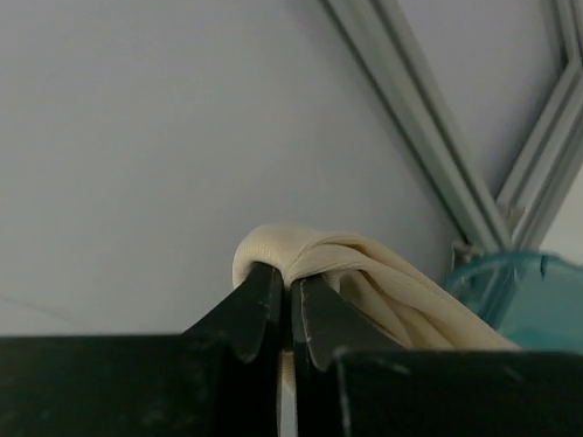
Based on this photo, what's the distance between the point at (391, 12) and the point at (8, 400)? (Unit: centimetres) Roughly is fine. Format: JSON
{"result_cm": 32}
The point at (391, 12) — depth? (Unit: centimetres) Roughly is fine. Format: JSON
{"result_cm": 30}
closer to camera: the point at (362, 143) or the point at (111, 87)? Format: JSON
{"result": "point at (111, 87)"}
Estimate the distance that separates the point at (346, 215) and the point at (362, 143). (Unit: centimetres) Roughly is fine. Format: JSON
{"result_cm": 6}
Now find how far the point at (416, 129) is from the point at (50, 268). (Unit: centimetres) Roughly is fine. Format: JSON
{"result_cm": 27}
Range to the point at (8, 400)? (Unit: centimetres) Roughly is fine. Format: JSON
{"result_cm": 3}
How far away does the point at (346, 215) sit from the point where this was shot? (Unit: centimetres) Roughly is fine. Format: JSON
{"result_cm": 38}
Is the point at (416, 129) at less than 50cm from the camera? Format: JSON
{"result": true}
